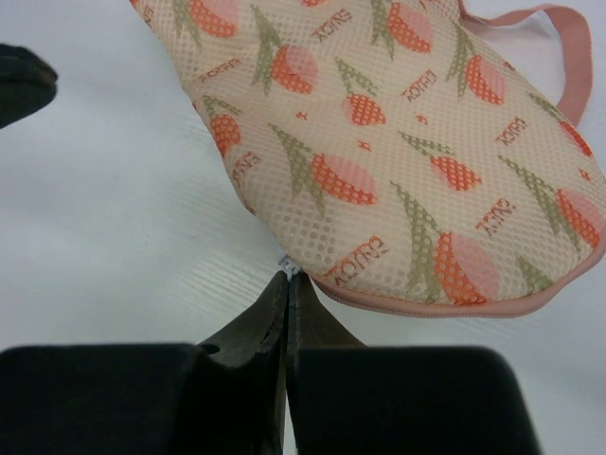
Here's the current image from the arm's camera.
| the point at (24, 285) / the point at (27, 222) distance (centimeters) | 5 |
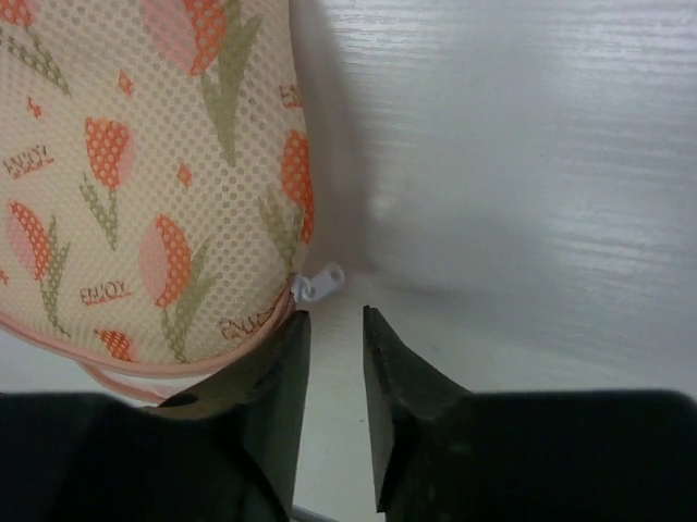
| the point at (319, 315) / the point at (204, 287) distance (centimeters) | 6 |
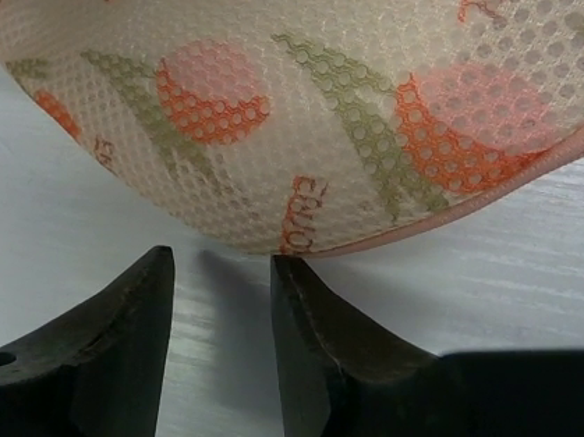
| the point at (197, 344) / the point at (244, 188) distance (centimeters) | 6 |
